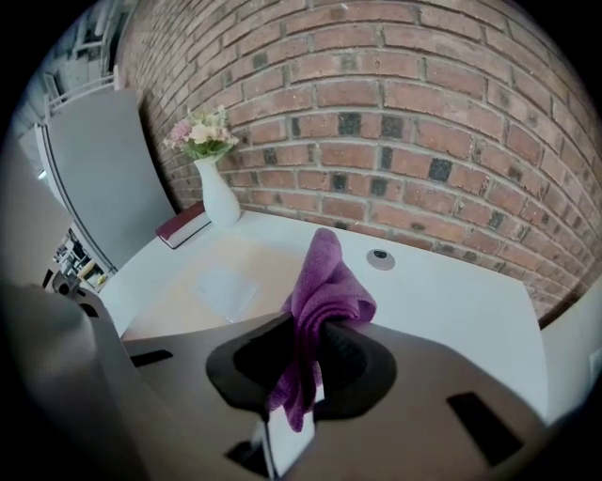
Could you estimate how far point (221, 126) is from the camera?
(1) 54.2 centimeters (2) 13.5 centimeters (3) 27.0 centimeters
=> (3)
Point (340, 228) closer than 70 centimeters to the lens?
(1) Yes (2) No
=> (1)
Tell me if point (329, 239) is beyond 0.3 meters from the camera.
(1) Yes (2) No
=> (2)
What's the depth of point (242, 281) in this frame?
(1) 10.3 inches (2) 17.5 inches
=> (1)
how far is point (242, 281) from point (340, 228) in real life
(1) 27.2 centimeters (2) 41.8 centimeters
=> (1)
